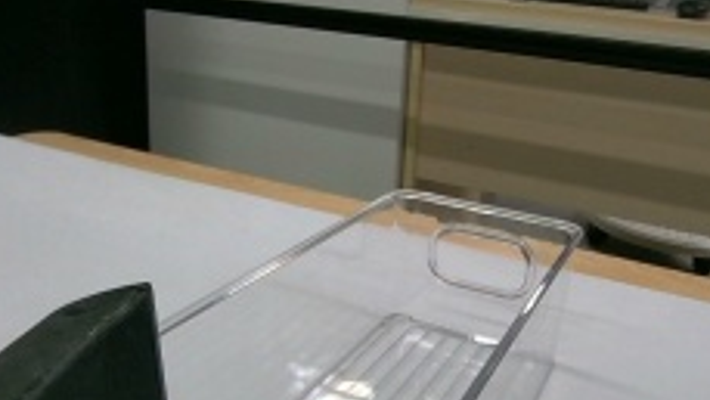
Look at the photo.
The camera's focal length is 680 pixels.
[request] closest to cam between the point at (475, 178) and the bin at pixel (379, 392)?
[a] the bin at pixel (379, 392)
[b] the point at (475, 178)
[reply] [a] the bin at pixel (379, 392)
[request] How much distance separates the camera from the point at (48, 106)?
[a] 0.9 metres
[b] 1.7 metres
[reply] [b] 1.7 metres
[request] Estimate the camera's range to the point at (209, 361).
[a] 0.4 metres
[b] 0.1 metres
[c] 0.2 metres
[d] 0.9 metres
[reply] [c] 0.2 metres
[request] Checking: how far is the point at (606, 184) from my camera right now?
[a] 3.7 metres
[b] 2.3 metres
[c] 1.4 metres
[d] 0.9 metres
[reply] [c] 1.4 metres
[request] Which one is farther, camera-wise: the point at (401, 141) or the point at (674, 26)?
[a] the point at (401, 141)
[b] the point at (674, 26)
[reply] [a] the point at (401, 141)
[request] How far do you reckon the bin at pixel (379, 392) is from the point at (606, 184)?
[a] 1.3 metres
[b] 0.6 metres
[reply] [a] 1.3 metres
[request] For this image, is the point at (590, 156) less than 0.85 metres away from the camera?
[a] Yes
[b] No
[reply] [b] No
